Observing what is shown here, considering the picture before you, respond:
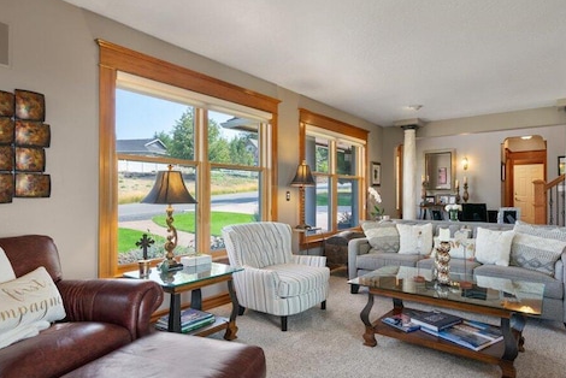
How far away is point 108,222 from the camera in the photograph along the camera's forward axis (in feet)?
10.00

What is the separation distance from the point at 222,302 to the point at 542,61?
4.32 m

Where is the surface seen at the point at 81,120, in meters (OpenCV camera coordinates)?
(-1.56, -0.53, 2.91)

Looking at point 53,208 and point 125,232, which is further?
point 125,232

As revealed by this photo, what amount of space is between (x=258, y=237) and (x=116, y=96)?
1.82 metres

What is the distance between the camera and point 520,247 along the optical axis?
3.44m

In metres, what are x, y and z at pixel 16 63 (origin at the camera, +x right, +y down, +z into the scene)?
(-1.82, -0.86, 2.59)

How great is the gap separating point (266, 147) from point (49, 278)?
2.97 metres

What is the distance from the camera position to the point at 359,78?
4403 millimetres

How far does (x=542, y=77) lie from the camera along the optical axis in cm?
414

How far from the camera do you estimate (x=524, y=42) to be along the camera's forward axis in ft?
10.6

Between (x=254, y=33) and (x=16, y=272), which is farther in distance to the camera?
(x=254, y=33)

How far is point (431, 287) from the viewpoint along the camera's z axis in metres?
2.73

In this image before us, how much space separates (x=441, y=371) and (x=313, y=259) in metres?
1.75

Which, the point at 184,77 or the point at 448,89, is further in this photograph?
the point at 448,89

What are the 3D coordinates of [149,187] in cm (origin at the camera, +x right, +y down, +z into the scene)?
(-126, -2, 350)

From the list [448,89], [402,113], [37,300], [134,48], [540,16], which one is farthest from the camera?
[402,113]

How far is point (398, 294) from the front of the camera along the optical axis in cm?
267

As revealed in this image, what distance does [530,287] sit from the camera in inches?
103

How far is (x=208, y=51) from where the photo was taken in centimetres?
366

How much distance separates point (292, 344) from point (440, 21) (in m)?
2.90

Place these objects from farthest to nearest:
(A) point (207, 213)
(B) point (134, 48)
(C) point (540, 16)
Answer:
1. (A) point (207, 213)
2. (B) point (134, 48)
3. (C) point (540, 16)

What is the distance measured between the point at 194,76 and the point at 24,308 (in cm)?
259
